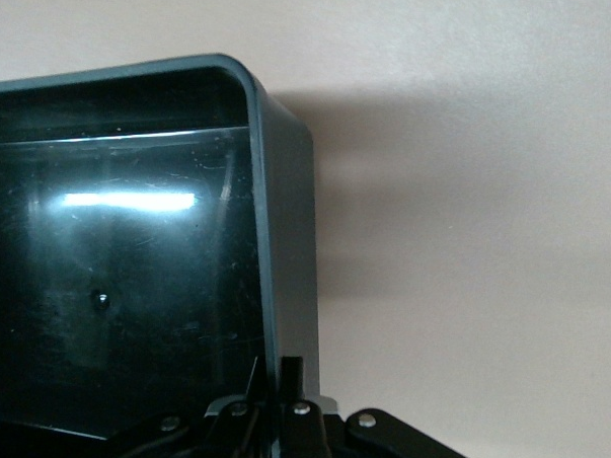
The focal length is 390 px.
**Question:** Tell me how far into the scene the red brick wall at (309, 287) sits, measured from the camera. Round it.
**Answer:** I don't see the red brick wall anywhere in the frame.

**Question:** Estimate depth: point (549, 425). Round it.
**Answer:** 27 cm

